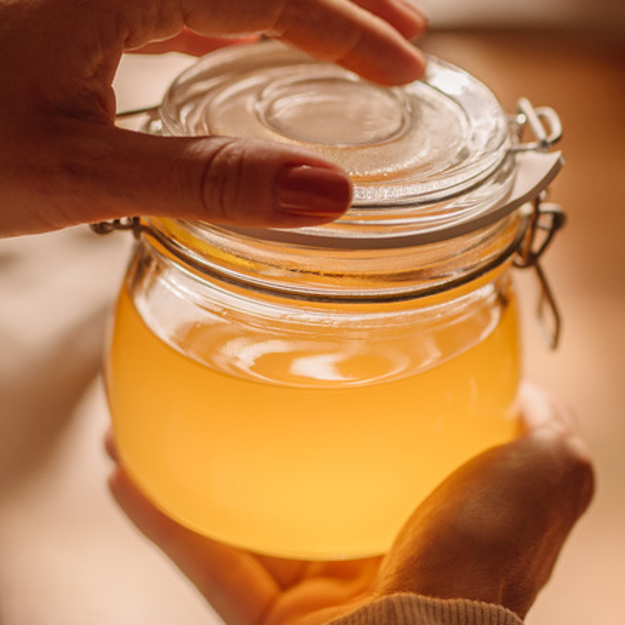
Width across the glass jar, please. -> about 0.102 m
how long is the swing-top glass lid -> about 0.081 m
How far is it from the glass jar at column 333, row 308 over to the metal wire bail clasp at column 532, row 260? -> about 0.055 m
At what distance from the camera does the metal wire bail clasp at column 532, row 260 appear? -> about 0.354 m
